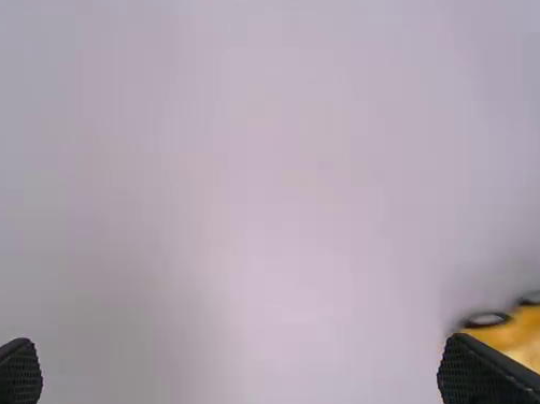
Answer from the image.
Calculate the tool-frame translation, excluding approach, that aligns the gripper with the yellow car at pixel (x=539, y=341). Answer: 180 millimetres to the right and 109 millimetres down.
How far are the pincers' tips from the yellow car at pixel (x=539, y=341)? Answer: Approximately 242 millimetres.
